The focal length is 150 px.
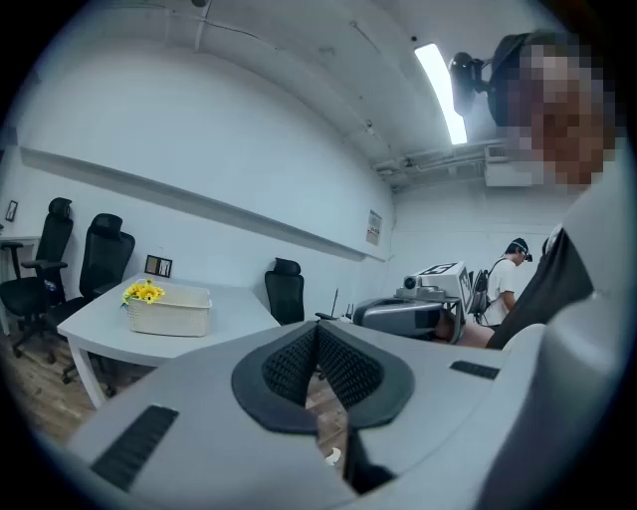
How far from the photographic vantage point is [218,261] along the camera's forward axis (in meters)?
1.201

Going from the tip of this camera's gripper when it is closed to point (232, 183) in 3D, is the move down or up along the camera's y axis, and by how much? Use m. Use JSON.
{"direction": "up", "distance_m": 0.616}

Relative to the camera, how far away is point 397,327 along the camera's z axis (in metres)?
0.139

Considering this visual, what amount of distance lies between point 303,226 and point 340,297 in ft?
4.185

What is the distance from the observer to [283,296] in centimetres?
142.2

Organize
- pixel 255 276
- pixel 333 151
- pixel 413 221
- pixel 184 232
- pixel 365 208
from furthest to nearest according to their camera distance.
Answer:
pixel 413 221, pixel 365 208, pixel 333 151, pixel 255 276, pixel 184 232

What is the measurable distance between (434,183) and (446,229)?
3.148 ft

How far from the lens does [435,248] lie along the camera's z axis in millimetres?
2115

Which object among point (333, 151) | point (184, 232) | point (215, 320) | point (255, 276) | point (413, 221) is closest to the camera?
point (215, 320)

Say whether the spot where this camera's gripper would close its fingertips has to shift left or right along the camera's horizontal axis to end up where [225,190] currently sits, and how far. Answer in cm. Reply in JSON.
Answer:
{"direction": "left", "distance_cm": 75.6}

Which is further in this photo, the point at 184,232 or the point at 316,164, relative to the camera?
the point at 316,164

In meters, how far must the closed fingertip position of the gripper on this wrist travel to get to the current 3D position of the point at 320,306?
2.002

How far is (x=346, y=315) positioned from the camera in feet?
7.052

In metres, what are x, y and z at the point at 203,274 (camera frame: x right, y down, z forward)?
(-0.993, 0.205, 1.121)

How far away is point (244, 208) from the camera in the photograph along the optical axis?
117.8 centimetres

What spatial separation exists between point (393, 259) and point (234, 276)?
2.609 meters

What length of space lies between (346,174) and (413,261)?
1.828 meters

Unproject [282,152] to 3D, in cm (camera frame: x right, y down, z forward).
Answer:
(-35.6, -99.8, 134.6)

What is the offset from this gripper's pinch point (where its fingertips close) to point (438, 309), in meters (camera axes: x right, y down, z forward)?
(0.132, 0.014, 0.030)

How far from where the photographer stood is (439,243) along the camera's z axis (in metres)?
2.076

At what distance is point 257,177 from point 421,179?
9.366 feet

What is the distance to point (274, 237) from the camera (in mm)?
1521

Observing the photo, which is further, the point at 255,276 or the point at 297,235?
the point at 297,235

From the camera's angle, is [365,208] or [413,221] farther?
[413,221]

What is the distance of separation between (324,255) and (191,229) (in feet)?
4.933

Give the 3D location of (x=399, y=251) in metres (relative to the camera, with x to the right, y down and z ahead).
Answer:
(1.540, 0.008, 2.601)

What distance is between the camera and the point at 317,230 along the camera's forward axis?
167.0cm
